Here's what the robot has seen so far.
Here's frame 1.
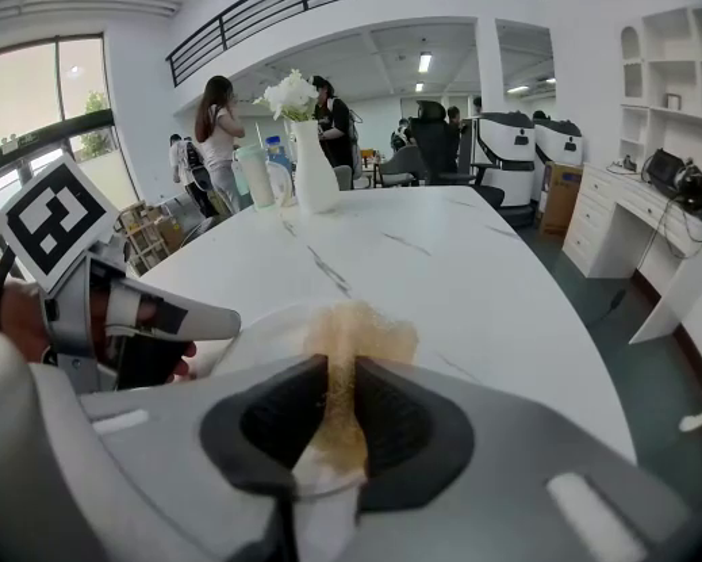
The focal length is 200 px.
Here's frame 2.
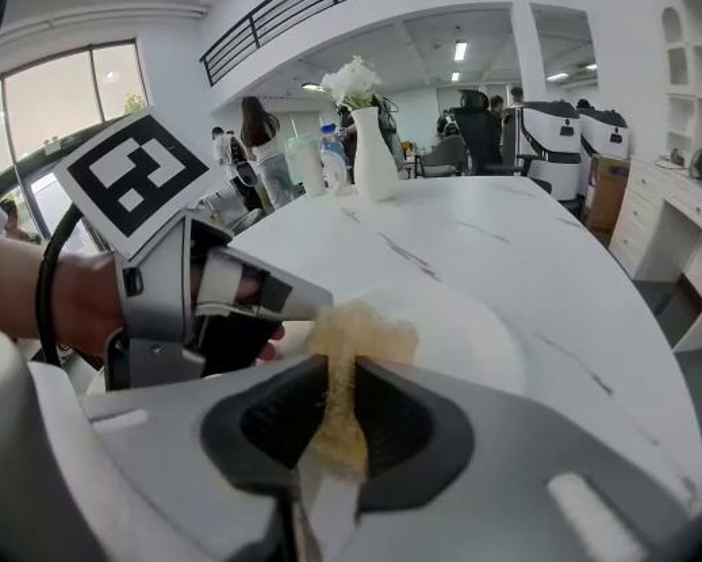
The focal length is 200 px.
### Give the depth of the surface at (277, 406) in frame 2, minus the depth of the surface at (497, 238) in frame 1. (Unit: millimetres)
-200

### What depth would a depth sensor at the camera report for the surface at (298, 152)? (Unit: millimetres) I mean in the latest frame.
524

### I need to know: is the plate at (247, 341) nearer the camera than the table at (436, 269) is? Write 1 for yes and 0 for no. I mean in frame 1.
1

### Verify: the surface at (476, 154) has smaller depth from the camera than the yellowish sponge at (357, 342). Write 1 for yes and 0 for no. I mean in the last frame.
0

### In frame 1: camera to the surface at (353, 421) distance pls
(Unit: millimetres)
105

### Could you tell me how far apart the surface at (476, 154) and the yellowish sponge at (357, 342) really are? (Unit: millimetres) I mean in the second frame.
1650

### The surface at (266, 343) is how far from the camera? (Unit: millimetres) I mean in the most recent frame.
158

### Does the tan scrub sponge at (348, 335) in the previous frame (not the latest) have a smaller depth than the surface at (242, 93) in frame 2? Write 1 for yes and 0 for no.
1

